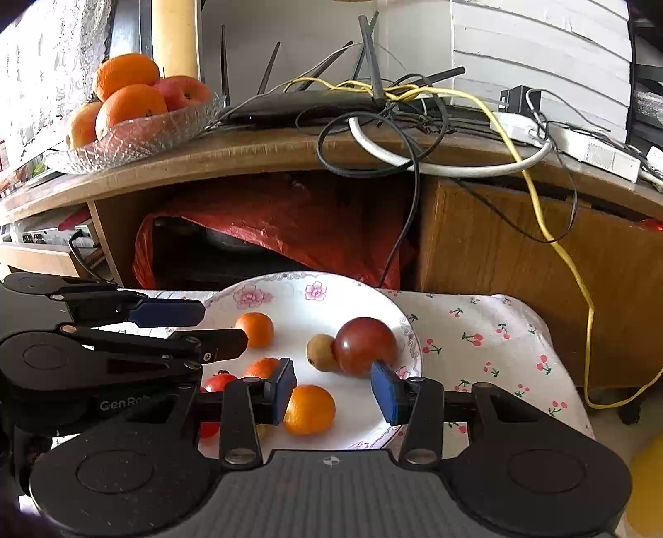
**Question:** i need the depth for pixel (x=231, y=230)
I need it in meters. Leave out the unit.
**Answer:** 0.324

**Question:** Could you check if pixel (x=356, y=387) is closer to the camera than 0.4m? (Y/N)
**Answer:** Y

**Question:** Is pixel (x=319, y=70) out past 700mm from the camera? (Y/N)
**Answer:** N

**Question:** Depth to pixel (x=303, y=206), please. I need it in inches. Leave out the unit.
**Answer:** 13.6

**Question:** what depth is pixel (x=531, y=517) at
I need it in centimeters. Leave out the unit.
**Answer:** 3.3

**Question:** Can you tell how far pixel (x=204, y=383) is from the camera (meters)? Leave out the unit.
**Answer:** 0.202

